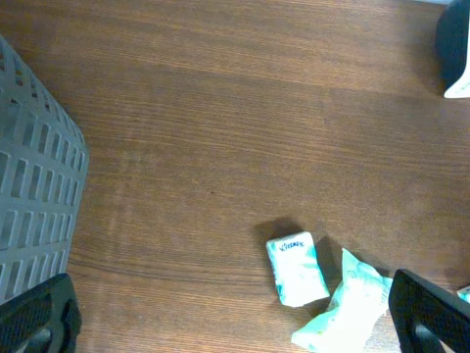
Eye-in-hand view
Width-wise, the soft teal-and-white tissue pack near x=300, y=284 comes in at 48mm.
